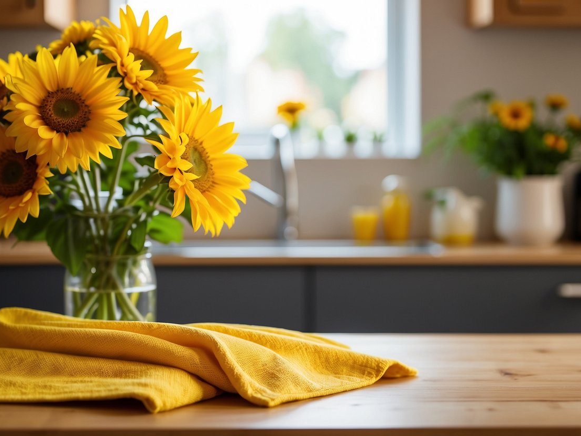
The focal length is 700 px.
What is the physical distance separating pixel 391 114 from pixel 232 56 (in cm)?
74

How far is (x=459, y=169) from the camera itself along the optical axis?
286 cm

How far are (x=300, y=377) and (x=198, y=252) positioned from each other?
5.24 ft

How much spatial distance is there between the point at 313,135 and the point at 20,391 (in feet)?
7.77

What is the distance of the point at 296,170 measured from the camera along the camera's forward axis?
9.35ft

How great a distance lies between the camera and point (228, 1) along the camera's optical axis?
3.02 metres

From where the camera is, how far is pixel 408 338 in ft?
3.55

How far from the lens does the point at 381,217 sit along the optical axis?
2835 millimetres

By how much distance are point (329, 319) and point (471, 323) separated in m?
0.45

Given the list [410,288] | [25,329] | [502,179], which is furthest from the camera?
[502,179]

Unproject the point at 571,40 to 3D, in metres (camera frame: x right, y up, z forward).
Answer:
(1.13, 0.72, 2.83)

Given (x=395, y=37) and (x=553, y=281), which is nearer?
(x=553, y=281)

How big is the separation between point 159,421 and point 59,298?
160cm

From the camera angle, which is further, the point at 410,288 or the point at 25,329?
the point at 410,288

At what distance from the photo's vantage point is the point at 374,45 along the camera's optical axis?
120 inches

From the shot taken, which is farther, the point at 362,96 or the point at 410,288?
the point at 362,96

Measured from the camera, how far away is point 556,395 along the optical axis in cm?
78

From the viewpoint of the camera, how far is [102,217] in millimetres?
877

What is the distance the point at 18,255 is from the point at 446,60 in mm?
1787

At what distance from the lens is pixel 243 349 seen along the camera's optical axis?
31.8 inches

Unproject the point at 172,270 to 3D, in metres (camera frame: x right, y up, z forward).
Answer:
(-0.37, -0.16, 2.16)

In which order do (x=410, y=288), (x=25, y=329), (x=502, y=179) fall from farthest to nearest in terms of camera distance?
1. (x=502, y=179)
2. (x=410, y=288)
3. (x=25, y=329)

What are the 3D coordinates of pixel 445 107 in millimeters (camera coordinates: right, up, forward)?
(628, 448, 2841)
